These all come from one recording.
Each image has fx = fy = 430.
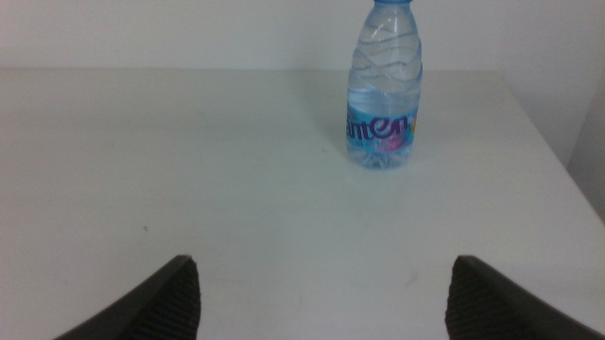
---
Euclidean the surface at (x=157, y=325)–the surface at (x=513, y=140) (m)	0.441
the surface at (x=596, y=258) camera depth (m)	0.311
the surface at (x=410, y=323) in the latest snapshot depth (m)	0.272
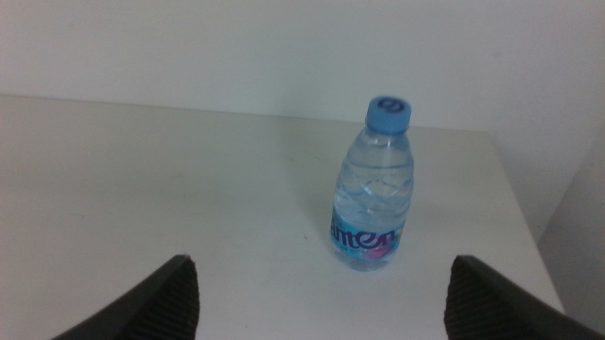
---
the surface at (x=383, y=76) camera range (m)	0.539
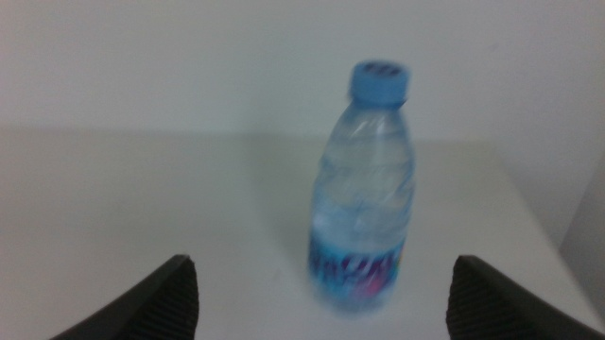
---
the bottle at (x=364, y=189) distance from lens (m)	0.243
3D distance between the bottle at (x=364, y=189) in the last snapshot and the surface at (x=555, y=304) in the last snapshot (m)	0.184
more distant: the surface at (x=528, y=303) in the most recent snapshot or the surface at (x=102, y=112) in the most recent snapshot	surface at (x=102, y=112) in the most recent snapshot
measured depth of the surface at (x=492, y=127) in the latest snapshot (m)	0.497
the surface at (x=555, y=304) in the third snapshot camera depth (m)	0.311
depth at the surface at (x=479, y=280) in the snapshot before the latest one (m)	0.099
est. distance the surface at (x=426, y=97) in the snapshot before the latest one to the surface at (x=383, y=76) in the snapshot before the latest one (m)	0.064
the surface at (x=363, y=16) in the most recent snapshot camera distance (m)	0.436
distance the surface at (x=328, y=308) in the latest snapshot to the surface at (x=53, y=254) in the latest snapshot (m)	0.219
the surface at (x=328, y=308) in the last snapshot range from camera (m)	0.301
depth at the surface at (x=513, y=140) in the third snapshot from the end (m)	0.448
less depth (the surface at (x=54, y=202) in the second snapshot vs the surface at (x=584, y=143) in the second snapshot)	surface at (x=54, y=202) in the second snapshot
